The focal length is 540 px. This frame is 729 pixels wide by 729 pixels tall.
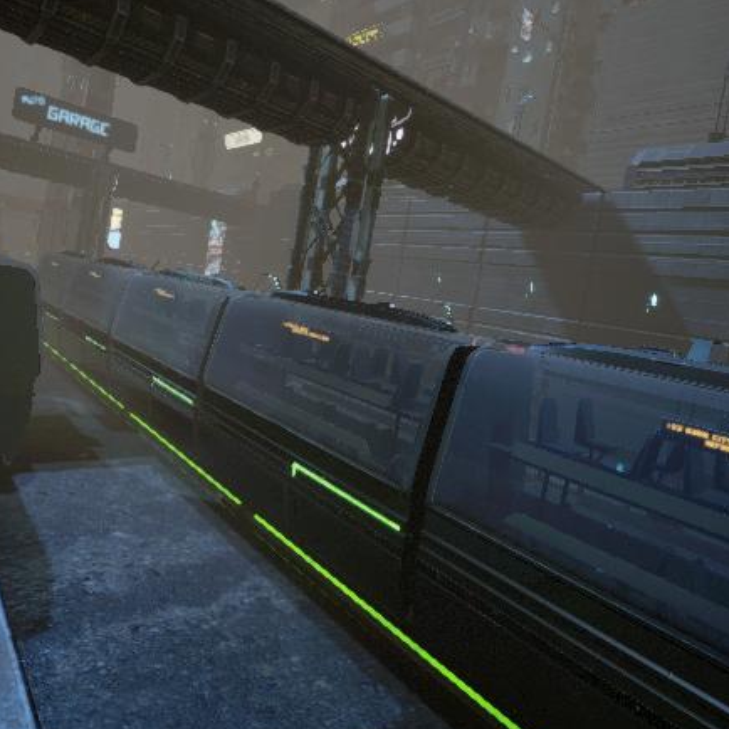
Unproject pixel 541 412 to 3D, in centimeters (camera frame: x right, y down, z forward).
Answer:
(261, 67, 826)

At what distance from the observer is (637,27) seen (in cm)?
3435

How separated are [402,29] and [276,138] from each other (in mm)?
25511

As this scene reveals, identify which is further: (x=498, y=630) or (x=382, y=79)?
(x=382, y=79)

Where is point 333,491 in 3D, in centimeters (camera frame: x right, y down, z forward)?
(-65, 245, 1084)

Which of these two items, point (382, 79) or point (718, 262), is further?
point (718, 262)

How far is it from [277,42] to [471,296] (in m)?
19.1

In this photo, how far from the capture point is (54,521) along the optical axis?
41.8 feet

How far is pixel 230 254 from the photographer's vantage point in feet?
164

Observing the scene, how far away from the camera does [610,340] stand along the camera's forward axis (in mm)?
24367

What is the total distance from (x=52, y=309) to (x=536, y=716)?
1159 inches

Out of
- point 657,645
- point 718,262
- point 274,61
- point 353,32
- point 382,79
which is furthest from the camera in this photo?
point 353,32

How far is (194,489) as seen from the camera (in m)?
16.1

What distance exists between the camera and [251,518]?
47.6 ft

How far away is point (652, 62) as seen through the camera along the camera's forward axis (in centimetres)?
3366

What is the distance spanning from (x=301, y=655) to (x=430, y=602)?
2716 millimetres

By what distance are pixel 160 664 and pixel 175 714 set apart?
3.54 ft

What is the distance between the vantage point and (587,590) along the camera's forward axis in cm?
718

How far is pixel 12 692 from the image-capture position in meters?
7.01

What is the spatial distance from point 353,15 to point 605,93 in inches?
1190

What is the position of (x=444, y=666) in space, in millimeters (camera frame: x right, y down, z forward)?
(1368, 5258, 10111)

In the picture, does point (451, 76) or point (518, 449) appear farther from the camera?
point (451, 76)

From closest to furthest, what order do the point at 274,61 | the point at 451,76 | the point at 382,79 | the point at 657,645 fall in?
the point at 657,645
the point at 274,61
the point at 382,79
the point at 451,76
